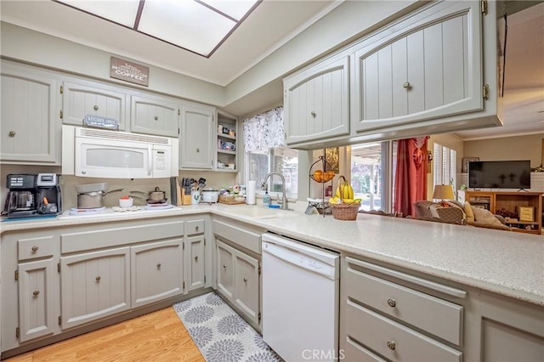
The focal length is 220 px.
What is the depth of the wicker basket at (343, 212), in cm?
158.9
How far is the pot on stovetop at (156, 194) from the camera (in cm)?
237.6
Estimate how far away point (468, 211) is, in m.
2.982
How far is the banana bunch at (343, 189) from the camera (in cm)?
162.6
